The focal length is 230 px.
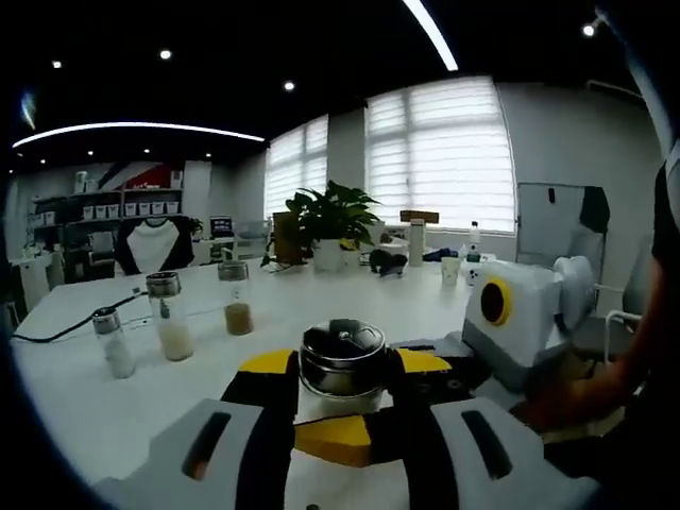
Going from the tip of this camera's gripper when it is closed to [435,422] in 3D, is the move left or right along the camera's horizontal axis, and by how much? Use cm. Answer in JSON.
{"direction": "right", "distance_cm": 2.8}

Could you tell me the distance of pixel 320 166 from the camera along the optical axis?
3.078 metres

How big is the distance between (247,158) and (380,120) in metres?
3.435

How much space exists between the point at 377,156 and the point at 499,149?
55.59 inches

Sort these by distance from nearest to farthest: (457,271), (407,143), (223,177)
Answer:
(457,271) → (407,143) → (223,177)

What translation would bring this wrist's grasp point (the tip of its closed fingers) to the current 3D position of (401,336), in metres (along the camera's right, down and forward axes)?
(0.095, 0.092, 0.235)

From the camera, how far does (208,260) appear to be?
3.510 m

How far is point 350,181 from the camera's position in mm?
2726

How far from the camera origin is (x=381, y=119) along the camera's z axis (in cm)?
237.2

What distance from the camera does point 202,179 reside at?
4.040 metres

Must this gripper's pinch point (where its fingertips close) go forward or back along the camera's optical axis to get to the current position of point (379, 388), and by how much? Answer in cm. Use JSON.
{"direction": "back", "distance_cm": 2.3}

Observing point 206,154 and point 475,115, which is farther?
point 206,154

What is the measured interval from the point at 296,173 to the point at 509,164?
3015 mm

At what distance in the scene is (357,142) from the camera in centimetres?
260.6

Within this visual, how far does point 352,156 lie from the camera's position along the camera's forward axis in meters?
2.674

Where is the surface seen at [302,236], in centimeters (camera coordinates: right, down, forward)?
(-17.8, -6.7, 86.9)

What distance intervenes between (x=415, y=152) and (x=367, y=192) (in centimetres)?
76.5

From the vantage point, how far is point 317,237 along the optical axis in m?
0.874

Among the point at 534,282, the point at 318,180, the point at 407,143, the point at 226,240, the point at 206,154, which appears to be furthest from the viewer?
the point at 206,154

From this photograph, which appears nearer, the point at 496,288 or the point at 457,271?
the point at 496,288

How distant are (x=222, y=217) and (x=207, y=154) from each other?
7.614 ft

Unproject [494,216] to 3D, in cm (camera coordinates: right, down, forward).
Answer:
(137.5, -34.6, 174.2)

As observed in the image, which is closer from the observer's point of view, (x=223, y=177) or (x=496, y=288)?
(x=496, y=288)

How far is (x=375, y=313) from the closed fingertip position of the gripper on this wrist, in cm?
35.6

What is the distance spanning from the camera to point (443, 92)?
1.850 meters

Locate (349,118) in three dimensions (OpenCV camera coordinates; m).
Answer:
(0.023, -1.825, 2.637)

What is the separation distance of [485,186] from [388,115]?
4.687 feet
